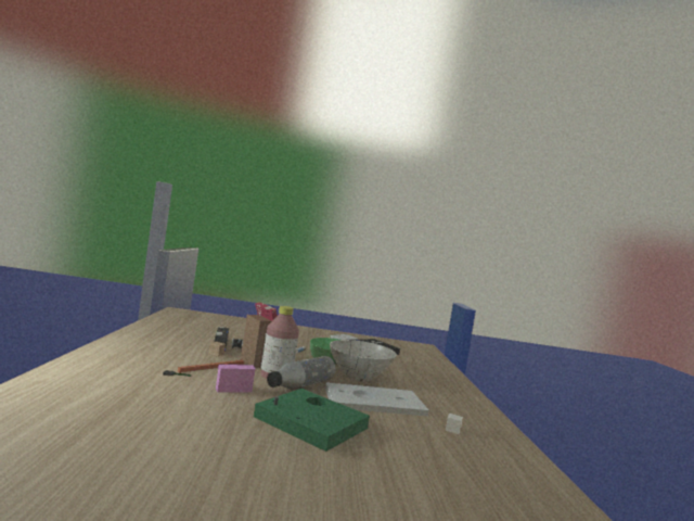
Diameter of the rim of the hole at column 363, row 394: 1.8 in
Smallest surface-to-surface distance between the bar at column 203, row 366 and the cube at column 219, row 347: 2.4 in
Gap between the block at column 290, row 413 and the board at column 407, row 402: 0.9 in
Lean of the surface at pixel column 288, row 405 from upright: 90°
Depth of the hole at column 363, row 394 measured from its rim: 0.3 in
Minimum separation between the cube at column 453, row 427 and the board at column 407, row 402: 1.8 in
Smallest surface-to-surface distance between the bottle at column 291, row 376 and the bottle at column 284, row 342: 0.3 in
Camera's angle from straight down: 87°
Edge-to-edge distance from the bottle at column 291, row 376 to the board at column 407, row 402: 0.5 in
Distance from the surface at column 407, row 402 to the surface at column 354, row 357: 5.9 in
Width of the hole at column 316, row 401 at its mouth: 1.5 in
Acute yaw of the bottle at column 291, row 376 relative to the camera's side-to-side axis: 53°
